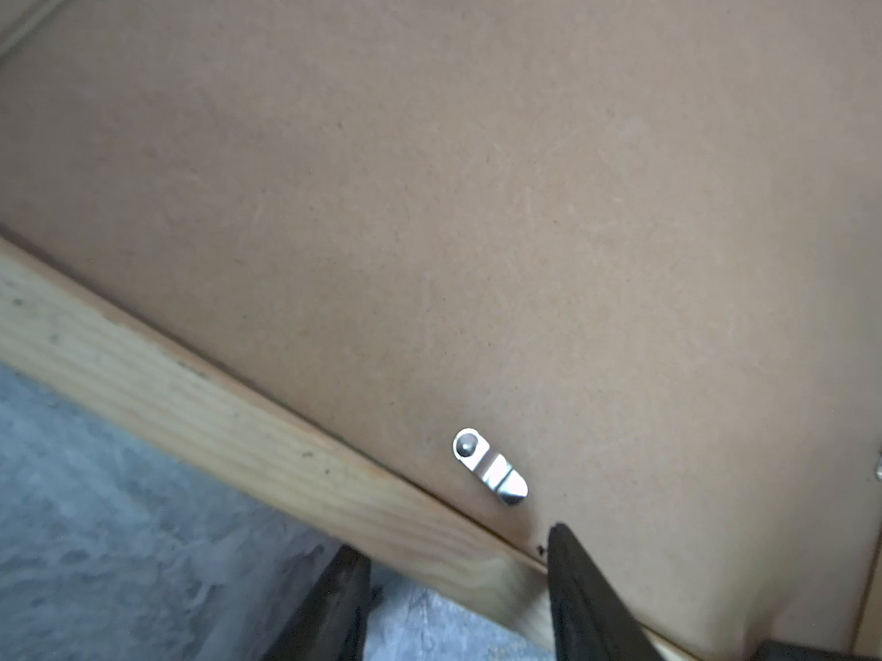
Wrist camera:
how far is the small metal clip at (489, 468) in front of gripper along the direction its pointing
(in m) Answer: 0.01m
